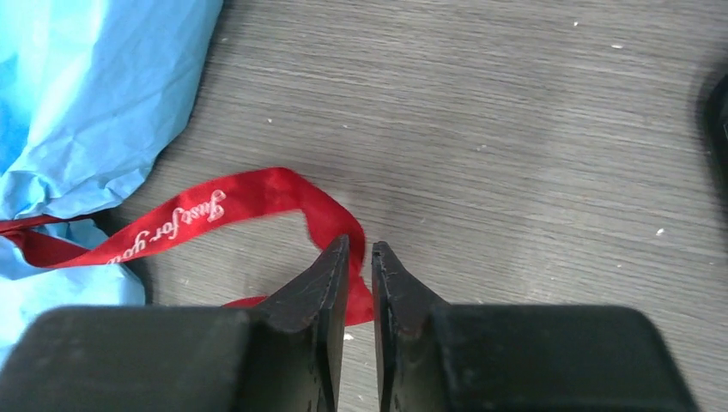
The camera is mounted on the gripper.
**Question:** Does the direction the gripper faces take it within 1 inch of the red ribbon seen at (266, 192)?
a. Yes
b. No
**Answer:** b

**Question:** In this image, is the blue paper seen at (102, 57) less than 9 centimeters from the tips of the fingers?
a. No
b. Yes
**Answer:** a

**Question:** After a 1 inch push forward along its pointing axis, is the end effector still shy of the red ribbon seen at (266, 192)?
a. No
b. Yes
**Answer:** b

